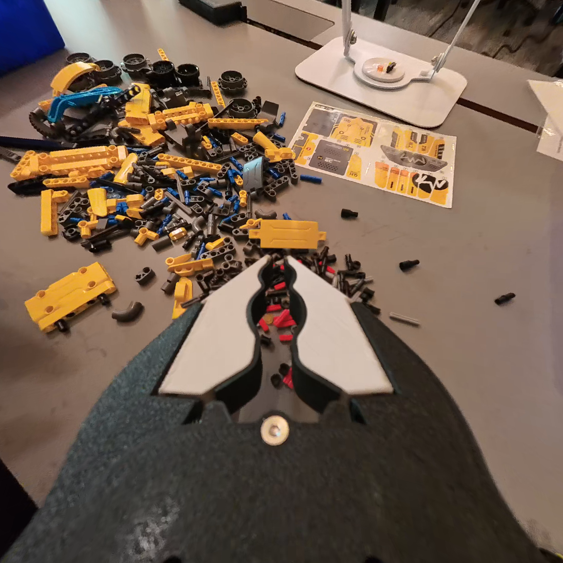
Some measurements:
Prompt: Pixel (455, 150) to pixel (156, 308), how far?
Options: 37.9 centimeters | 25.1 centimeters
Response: 37.9 centimeters

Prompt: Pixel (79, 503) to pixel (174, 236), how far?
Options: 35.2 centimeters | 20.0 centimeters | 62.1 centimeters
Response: 20.0 centimeters

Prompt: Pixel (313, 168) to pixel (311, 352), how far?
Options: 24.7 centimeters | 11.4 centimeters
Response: 24.7 centimeters

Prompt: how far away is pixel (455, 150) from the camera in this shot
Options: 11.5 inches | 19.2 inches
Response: 11.5 inches

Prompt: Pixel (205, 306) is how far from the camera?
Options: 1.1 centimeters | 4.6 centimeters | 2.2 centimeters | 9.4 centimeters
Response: 9.4 centimeters

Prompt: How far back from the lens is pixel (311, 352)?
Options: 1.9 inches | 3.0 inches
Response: 3.0 inches

